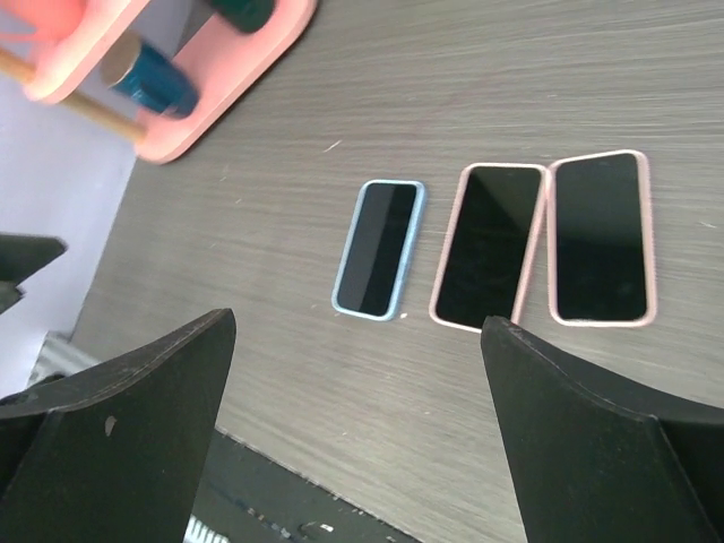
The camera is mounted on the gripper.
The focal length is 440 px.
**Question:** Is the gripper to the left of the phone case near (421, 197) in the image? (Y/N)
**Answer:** Y

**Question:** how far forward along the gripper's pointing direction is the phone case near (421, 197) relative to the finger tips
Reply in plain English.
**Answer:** Counting only the direction the gripper points, the phone case near (421, 197) is ahead of the jaw tips by 27.5 centimeters.

